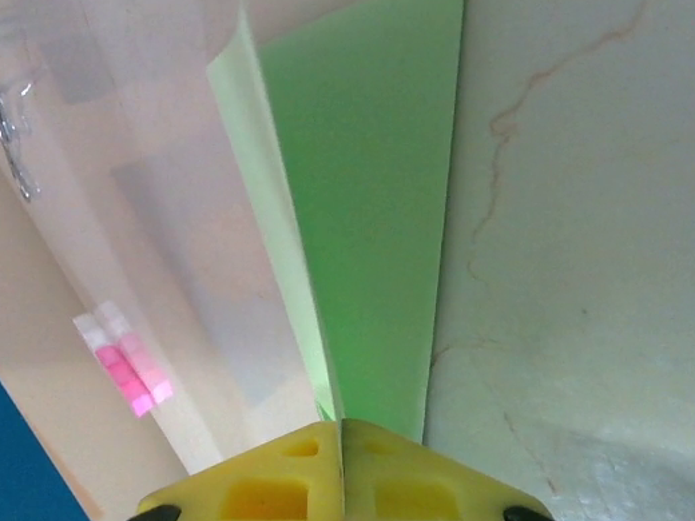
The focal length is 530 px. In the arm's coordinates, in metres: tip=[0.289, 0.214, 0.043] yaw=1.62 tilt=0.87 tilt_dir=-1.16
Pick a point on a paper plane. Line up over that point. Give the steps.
Paper plane: at (372, 207)
Where the gripper would land: (458, 351)
Error right in the picture: about -0.014 m
Error up in the picture: about 0.036 m
Picture right, in the arm's axes = (cos(yaw), sin(yaw)) = (cos(1.62), sin(1.62)) = (-0.049, 0.999)
Picture up, in the arm's axes = (-sin(yaw), cos(yaw)) = (-0.999, -0.049)
Move = error right * picture right + error up * picture up = -0.014 * (-0.049, 0.999) + 0.036 * (-0.999, -0.049) = (-0.035, -0.016) m
Goal = tip + move = (0.289, 0.214) + (-0.035, -0.016) = (0.254, 0.198) m
Length of the move = sqrt((-0.035)^2 + (-0.016)^2) = 0.038 m
Lined up before moving (within 0.02 m)? 0.038 >= 0.02, so no
